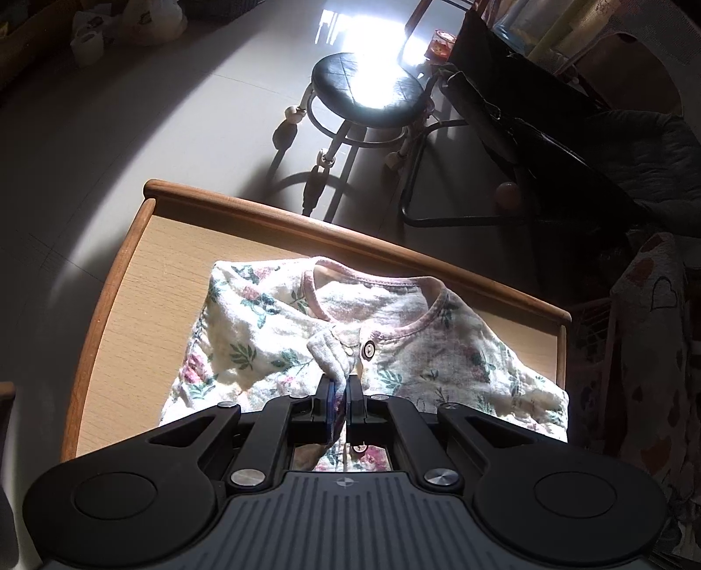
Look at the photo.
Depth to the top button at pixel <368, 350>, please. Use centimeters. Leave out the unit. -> 26.7
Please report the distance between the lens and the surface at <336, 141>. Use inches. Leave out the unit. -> 30.8
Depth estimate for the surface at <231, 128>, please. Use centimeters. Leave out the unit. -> 87.8
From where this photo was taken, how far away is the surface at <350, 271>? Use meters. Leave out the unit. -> 0.290
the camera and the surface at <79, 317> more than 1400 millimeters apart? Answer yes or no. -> No.
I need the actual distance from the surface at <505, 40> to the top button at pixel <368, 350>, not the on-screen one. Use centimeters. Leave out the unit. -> 169.9
